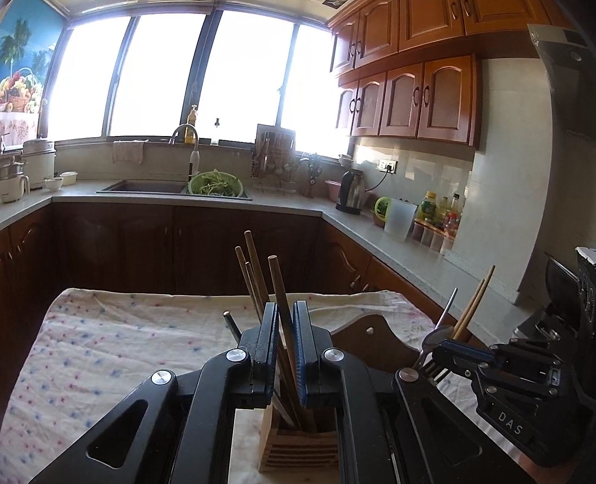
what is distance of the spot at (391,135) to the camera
Maybe 44.1 inches.

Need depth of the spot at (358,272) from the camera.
Looks like 36.0 inches.

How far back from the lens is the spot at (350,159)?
72.5 inches or so.

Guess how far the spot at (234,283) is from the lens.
Around 48.3 inches.

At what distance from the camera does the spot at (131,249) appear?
Approximately 38.5 inches.

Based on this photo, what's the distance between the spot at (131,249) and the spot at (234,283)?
About 22.2 inches.

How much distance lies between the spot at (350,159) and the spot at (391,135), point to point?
Roughly 28.8 inches.

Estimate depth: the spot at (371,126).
Close to 50.4 inches.

